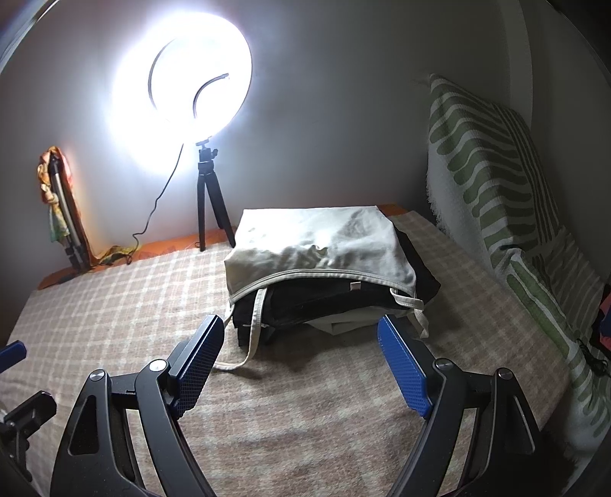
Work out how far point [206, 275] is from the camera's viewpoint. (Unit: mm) 412 millimeters, roughly.
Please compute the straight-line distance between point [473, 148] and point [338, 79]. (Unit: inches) I'd say 13.9 inches.
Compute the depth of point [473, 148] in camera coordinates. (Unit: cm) 40.1 centimeters from the camera.
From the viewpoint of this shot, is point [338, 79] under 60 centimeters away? Yes
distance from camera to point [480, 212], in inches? The camera is 16.4 inches from point [480, 212].
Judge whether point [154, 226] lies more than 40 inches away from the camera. No
